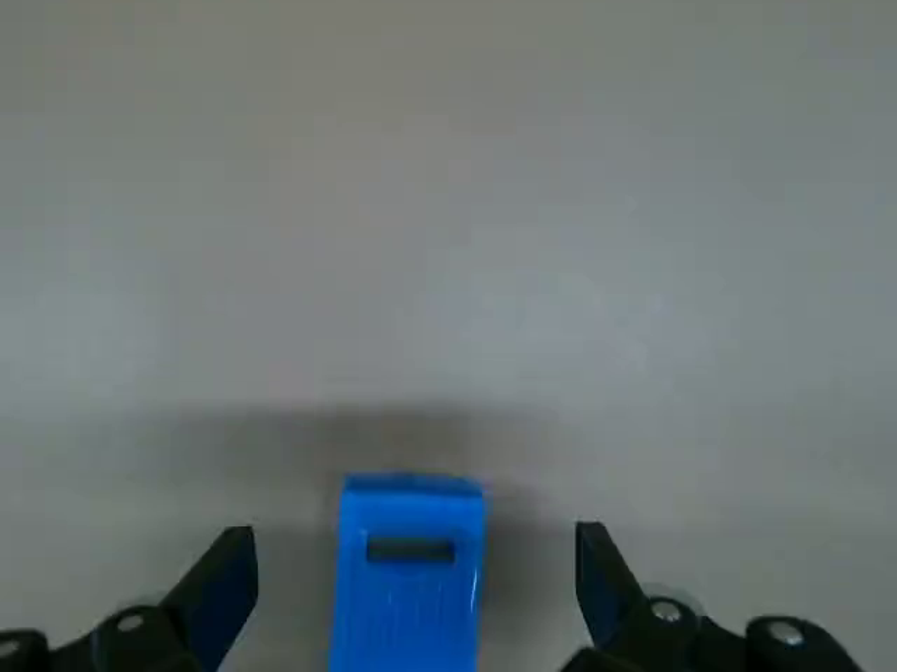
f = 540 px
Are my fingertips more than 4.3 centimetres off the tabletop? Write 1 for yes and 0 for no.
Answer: 1
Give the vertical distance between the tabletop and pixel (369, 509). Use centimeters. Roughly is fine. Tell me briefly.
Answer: It's 4 centimetres up.
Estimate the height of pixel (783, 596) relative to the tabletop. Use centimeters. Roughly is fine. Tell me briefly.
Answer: It's 0 centimetres up.
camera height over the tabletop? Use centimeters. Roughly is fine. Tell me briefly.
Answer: The camera is at 22 centimetres.
